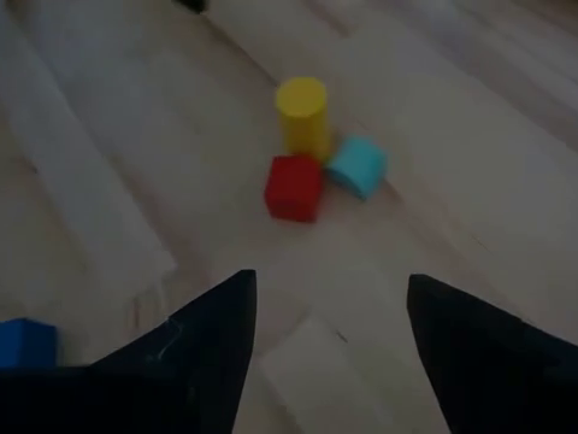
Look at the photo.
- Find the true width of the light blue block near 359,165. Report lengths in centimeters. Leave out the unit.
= 4
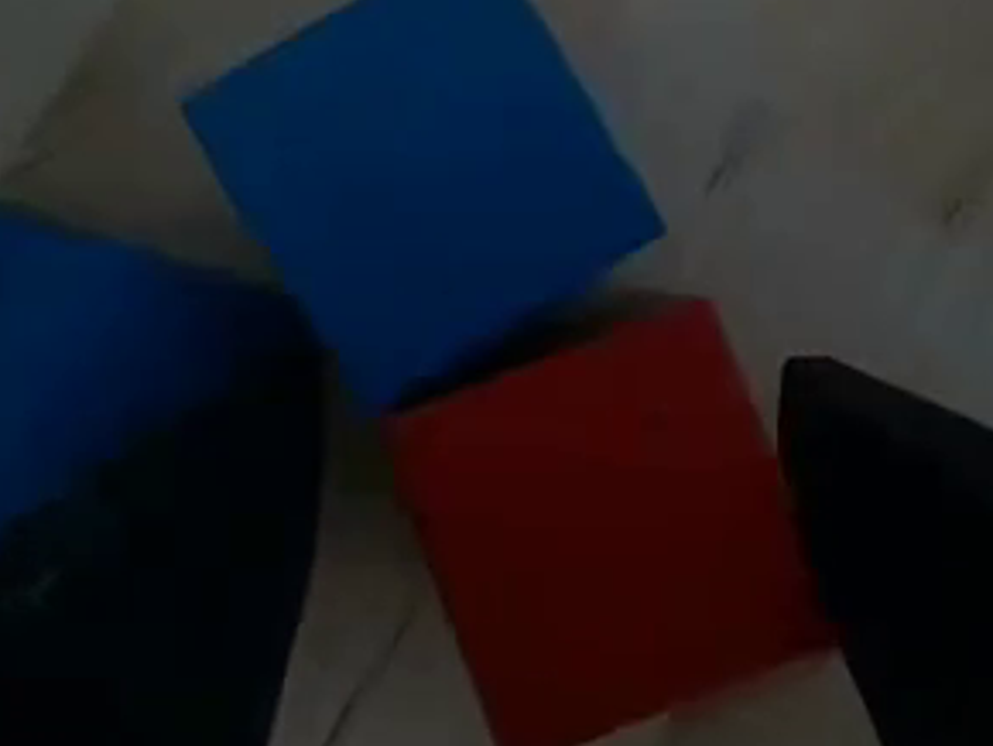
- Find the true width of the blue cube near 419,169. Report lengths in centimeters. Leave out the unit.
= 3
